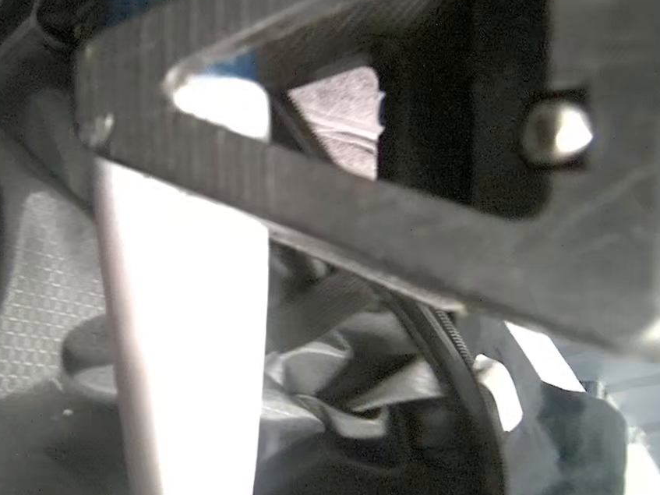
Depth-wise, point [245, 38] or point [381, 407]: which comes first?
point [245, 38]
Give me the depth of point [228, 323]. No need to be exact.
0.09 m
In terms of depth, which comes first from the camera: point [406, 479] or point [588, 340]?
point [588, 340]
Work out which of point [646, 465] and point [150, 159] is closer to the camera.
point [150, 159]
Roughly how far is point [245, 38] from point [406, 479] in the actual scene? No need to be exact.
0.22 m
